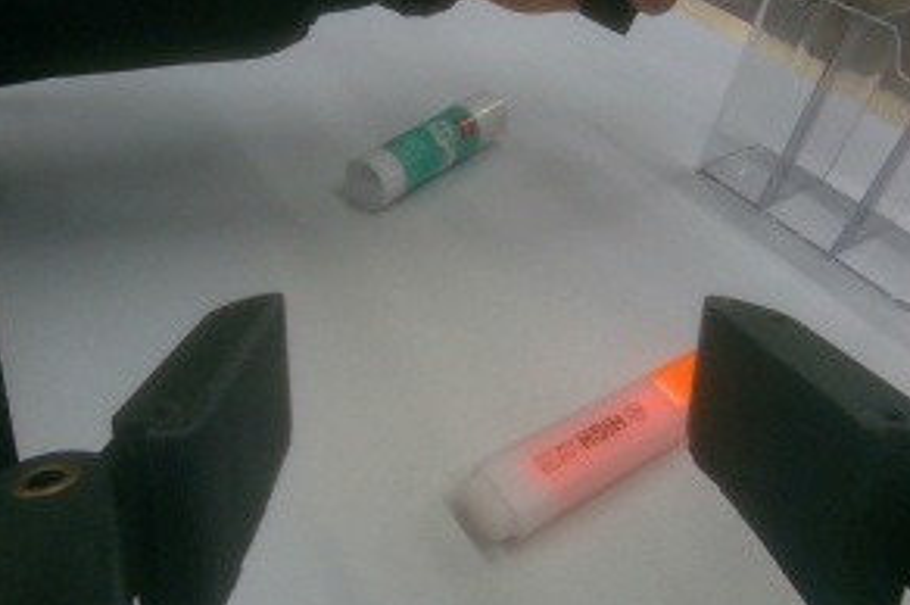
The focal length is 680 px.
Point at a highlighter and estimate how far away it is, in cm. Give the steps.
Location: (578, 444)
Endpoints: (566, 418), (606, 488)
Span in pixels = √((606 - 566)² + (488 - 418)²) = 81 px
Actual span ≈ 2.4 cm
Depth = focal length · actual span / span in pixels = 680 · 2.4 / 81 = 20.1 cm
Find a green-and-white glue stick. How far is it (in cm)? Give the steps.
Location: (425, 148)
Endpoints: (412, 129), (438, 176)
Span in pixels = √((438 - 412)² + (176 - 129)²) = 54 px
Actual span ≈ 2.5 cm
Depth = focal length · actual span / span in pixels = 680 · 2.5 / 54 = 31.5 cm
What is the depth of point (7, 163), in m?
0.314
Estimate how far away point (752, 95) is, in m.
0.322
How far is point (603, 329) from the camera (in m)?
0.270
